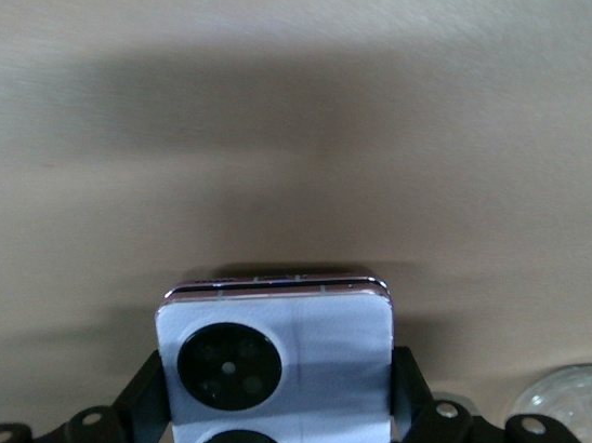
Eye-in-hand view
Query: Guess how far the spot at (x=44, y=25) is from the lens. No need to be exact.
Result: Roughly 12 centimetres
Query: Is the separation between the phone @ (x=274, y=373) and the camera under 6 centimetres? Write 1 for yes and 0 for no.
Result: 0
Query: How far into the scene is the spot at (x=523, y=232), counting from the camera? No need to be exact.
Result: Roughly 13 centimetres
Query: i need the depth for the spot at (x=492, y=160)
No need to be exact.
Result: Roughly 13 centimetres
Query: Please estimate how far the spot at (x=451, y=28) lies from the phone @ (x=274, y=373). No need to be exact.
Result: Roughly 11 centimetres
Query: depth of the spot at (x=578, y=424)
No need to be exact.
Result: Roughly 15 centimetres
